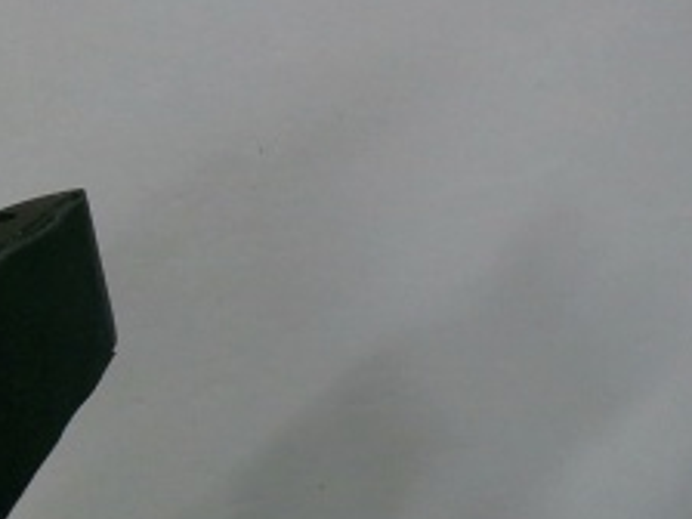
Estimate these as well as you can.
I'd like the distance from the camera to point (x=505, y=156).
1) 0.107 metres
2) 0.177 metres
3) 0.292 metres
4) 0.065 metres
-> 2) 0.177 metres
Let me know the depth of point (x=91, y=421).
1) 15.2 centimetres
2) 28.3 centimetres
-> 1) 15.2 centimetres
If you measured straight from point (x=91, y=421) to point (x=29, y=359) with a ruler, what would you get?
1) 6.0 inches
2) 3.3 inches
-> 2) 3.3 inches
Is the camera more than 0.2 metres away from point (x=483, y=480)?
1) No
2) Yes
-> 1) No
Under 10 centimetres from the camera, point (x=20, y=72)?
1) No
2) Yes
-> 1) No
